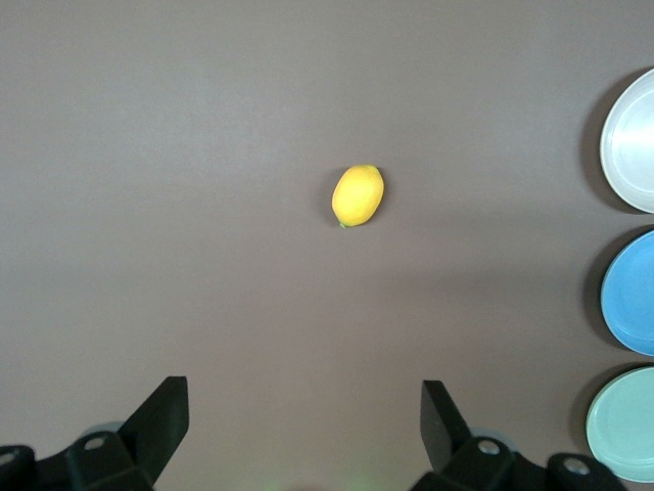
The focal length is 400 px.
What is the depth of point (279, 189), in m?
0.580
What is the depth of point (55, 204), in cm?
60.0
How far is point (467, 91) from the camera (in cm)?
54.1
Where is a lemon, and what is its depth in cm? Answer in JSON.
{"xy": [360, 188], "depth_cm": 51.9}
